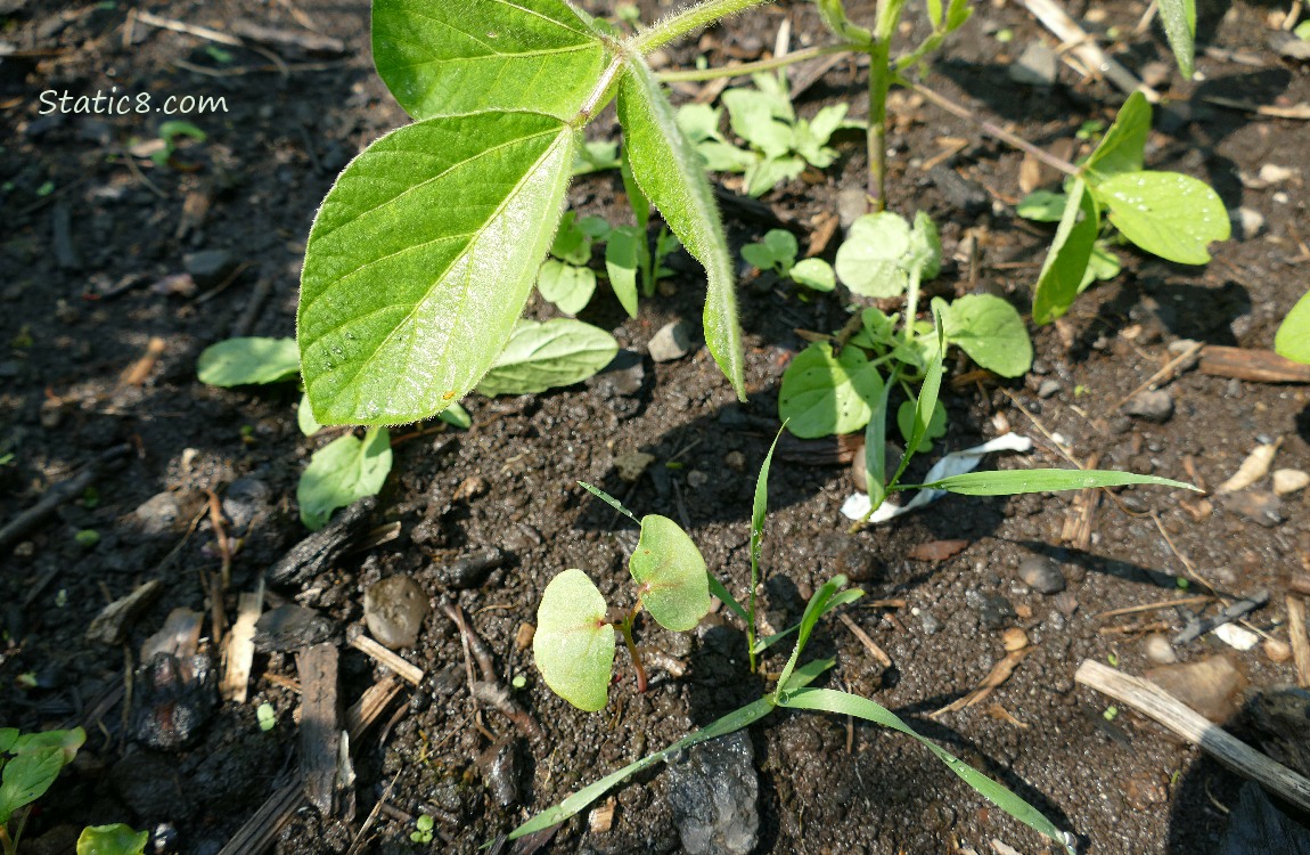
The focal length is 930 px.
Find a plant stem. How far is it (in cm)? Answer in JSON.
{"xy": [753, 66], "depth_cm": 19.4}
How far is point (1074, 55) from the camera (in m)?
0.261
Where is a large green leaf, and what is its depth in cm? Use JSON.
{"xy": [681, 206], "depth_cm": 12.9}
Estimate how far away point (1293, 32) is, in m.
0.258
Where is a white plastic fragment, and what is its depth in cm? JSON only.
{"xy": [935, 474], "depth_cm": 19.7}
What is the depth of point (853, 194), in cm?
23.7
